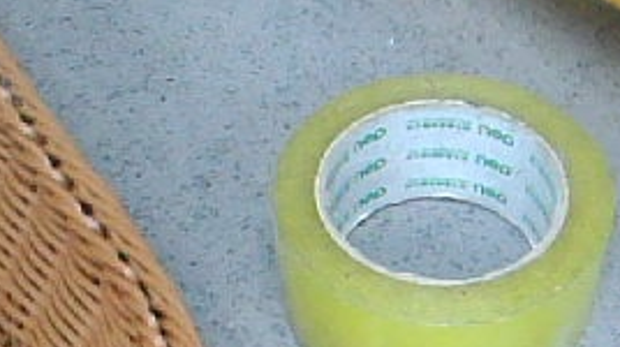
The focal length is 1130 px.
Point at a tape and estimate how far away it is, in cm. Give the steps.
Position in the image: (412, 341)
Edge pixels: (278, 242), (607, 242)
Size in pixels = 607 − 278 = 329 px
True size ≈ 10.1 cm
Depth = focal length × true size ÷ size in pixels = 1130 × 10.1 ÷ 329 = 34.7 cm
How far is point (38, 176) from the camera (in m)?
0.340
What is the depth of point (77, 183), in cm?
33.6
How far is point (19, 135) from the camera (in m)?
0.347
